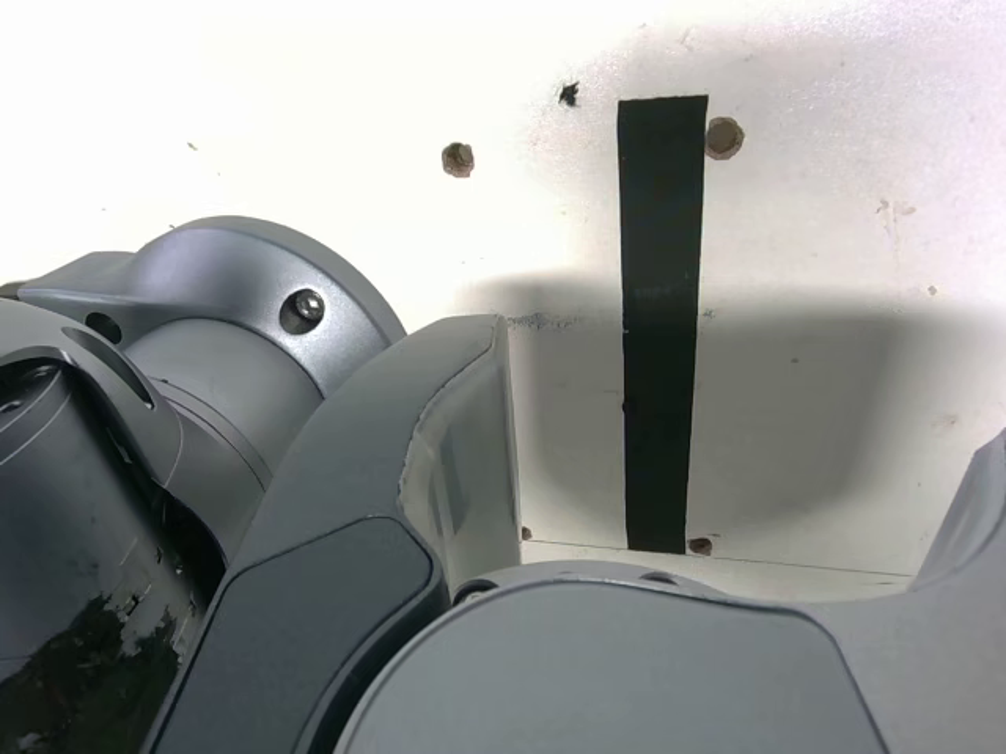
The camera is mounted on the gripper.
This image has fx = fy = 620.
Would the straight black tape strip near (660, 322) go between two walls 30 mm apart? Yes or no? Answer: Yes
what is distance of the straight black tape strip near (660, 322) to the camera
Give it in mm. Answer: 170 mm
